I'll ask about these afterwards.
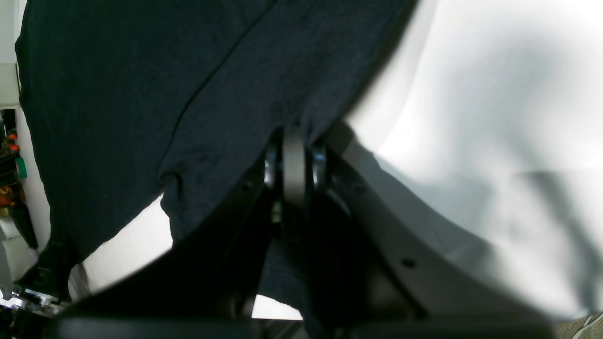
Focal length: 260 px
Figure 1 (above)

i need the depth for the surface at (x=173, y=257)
5.8 cm
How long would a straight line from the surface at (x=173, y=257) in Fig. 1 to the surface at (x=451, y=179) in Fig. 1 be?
9.4 cm
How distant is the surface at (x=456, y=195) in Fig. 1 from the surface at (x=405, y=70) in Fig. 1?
5.0 cm
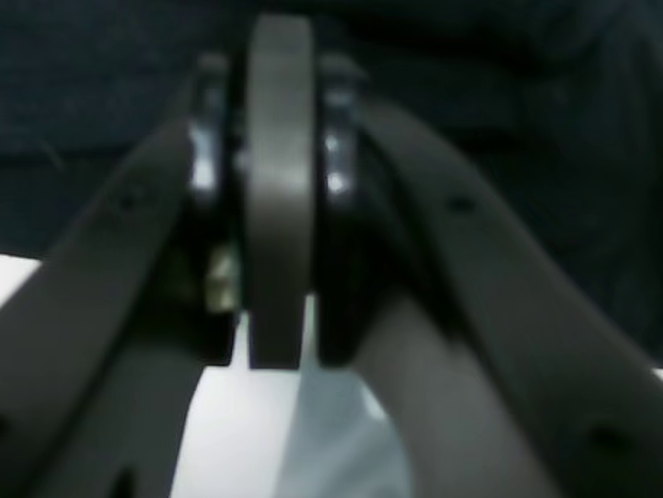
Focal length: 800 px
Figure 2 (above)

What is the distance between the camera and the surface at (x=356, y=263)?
9.8 cm
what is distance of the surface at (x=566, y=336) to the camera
7.0 cm
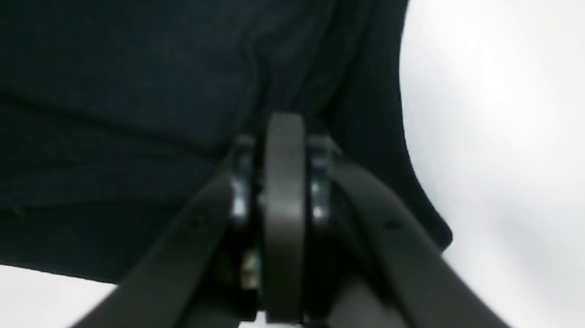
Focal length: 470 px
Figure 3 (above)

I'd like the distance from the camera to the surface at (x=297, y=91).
17.3 cm
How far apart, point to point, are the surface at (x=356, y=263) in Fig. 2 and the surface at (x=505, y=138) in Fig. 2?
8.3 cm
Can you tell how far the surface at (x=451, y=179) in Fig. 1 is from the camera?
9.6 cm
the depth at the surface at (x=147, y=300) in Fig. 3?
6.7 cm
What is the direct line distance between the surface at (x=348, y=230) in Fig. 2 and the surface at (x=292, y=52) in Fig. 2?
2.6 cm
